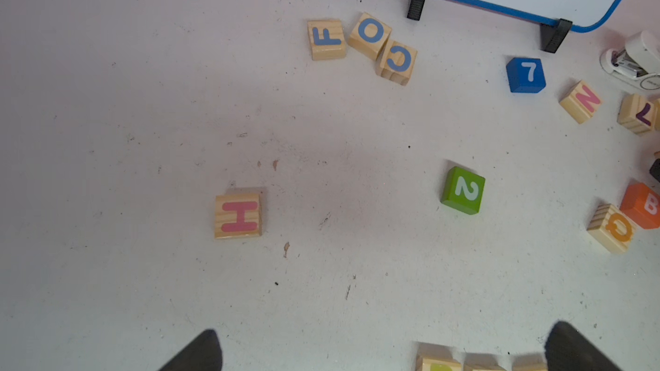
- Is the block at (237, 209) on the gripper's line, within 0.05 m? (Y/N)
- N.
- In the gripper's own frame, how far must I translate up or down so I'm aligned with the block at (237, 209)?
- Down by 3.8 cm.
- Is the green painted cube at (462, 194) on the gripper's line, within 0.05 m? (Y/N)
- N.
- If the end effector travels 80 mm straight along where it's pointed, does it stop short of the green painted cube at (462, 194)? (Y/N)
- Y.
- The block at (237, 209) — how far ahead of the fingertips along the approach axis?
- 12.8 cm.
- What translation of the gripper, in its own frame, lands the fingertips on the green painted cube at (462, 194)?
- Right by 7.6 cm, down by 4.6 cm, forward by 16.3 cm.
